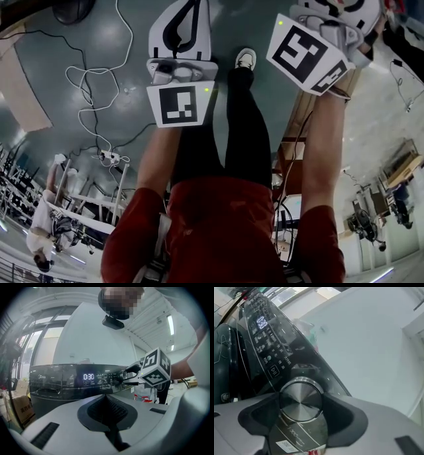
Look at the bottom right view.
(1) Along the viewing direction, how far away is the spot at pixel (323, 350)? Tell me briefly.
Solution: Roughly 96.2 centimeters.
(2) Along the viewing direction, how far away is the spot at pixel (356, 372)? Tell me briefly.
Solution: Roughly 95.2 centimeters.
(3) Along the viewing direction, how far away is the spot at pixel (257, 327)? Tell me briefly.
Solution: Roughly 10.3 centimeters.
